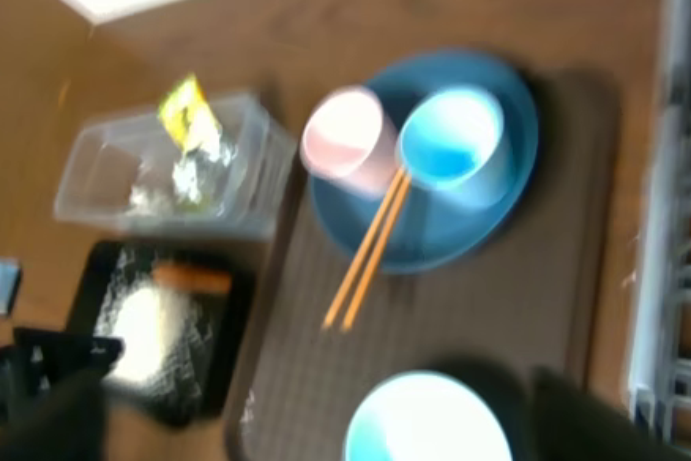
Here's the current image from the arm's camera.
In 3D, how far are the fingertips from the wooden chopstick located at (382, 223)?
[a] 18.2 centimeters
[b] 34.9 centimeters
Answer: [b]
Sideways distance, fingertips to the dark brown tray located at (497, 308)?
[a] 14.8 centimeters right
[b] 14.8 centimeters left
Answer: [a]
Could you tell me how far to the left or right the small pink cup located at (347, 142) is from the fingers?
[a] 3.5 centimeters right
[b] 3.5 centimeters left
Answer: [a]
